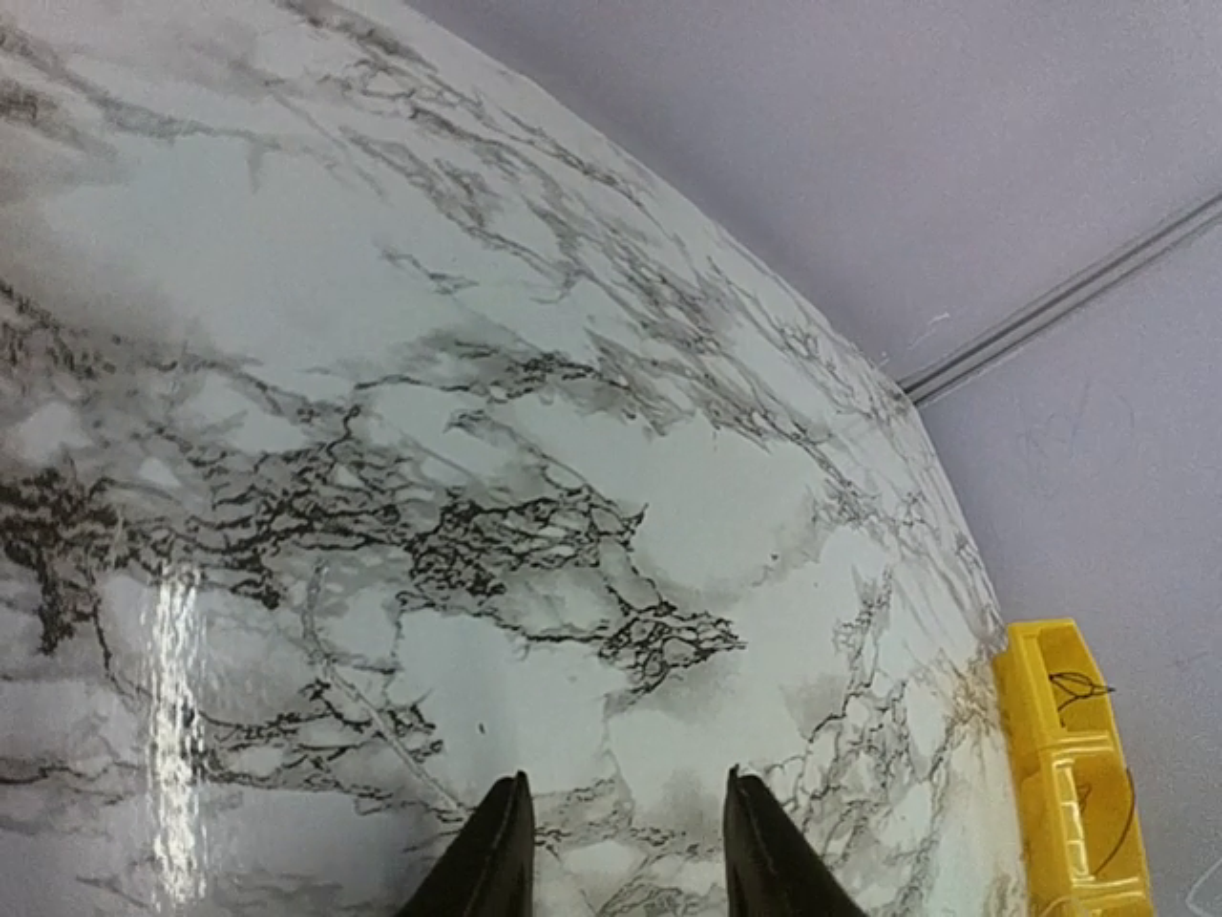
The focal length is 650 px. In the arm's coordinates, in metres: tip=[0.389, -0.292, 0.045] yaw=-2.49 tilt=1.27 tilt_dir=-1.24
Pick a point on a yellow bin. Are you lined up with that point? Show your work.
Yellow bin: pixel (1083, 851)
Spot straight below the gripper: (491, 827)
Error right in the picture ≈ 0.447 m
Error up in the picture ≈ -0.017 m
Picture right, in the arm's axes = (cos(yaw), sin(yaw)) = (cos(-2.49), sin(-2.49)) = (-0.795, -0.606)
Picture up, in the arm's axes = (-sin(yaw), cos(yaw)) = (0.606, -0.795)
Move = error right × picture right + error up × picture up = 0.447 × (-0.795, -0.606) + (-0.017) × (0.606, -0.795) = (-0.366, -0.257) m
Goal = tip + move = (0.389, -0.292) + (-0.366, -0.257) = (0.023, -0.549) m
Distance to move = √((-0.366)² + (-0.257)²) = 0.447 m
Lined up (within 0.02 m)? 0.447 ≥ 0.02, so no
